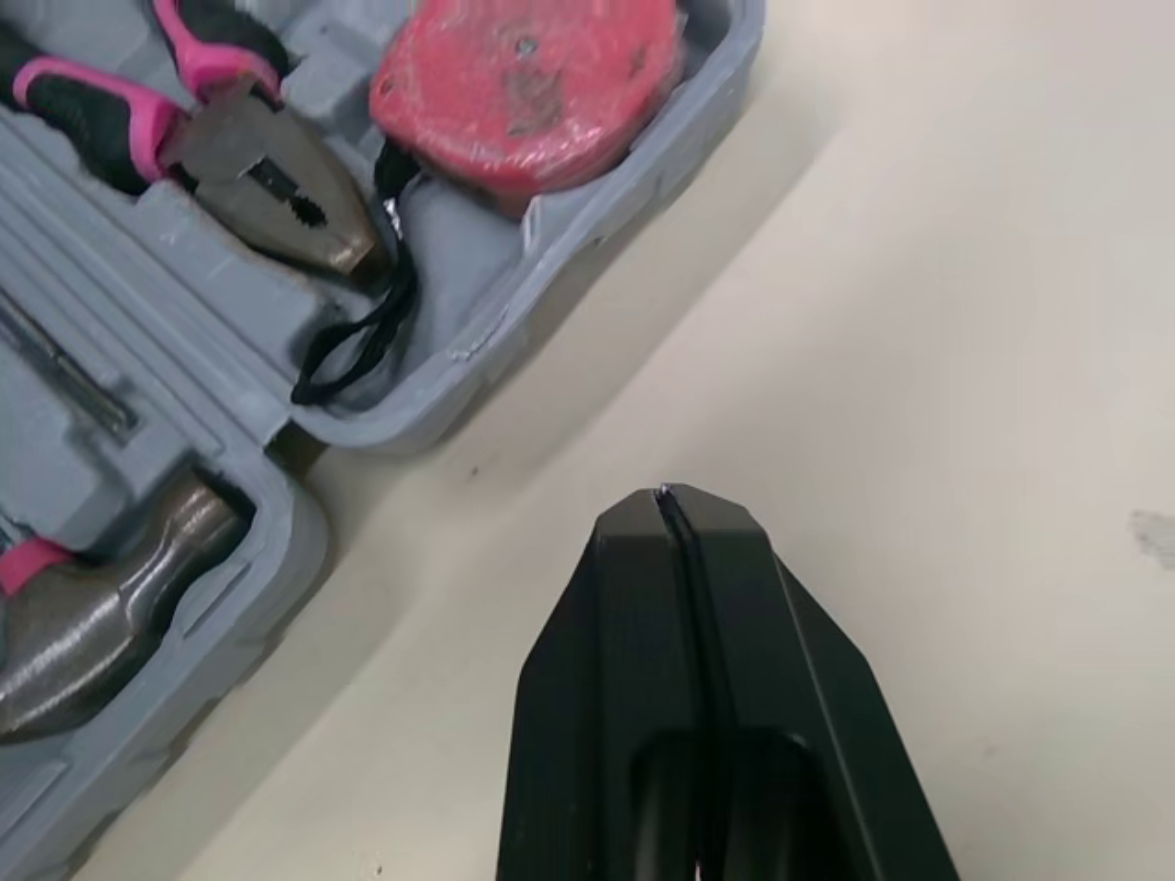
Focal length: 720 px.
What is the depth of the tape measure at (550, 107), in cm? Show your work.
True span ≈ 5.8 cm
Edges: (369, 107), (658, 107)
Span in pixels = 658 - 369 = 289 px
Distance from the camera = focal length × true span / span in pixels = 720 × 5.8 / 289 = 14.4 cm
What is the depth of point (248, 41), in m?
0.157
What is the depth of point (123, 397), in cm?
14.1
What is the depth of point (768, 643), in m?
0.063
